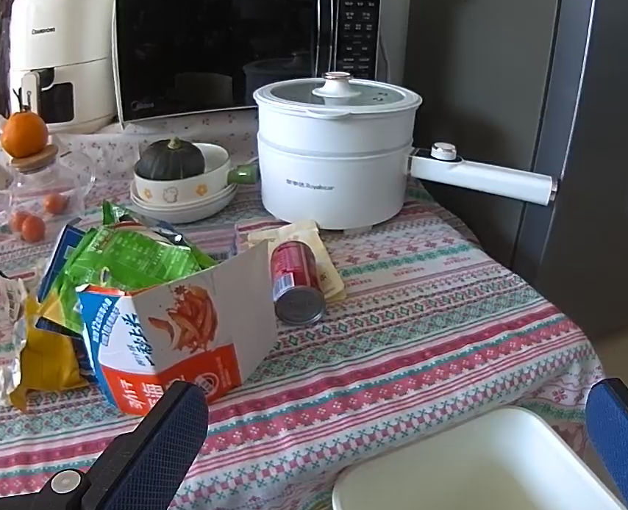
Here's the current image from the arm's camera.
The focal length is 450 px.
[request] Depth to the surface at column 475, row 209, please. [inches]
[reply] 31.4 inches
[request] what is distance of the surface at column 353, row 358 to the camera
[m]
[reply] 0.413 metres
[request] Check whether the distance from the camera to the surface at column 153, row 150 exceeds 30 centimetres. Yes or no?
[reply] yes
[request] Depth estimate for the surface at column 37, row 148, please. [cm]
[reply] 58.3 centimetres
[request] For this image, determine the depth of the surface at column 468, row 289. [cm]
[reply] 50.0 centimetres
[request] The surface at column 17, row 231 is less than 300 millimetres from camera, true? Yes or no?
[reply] no
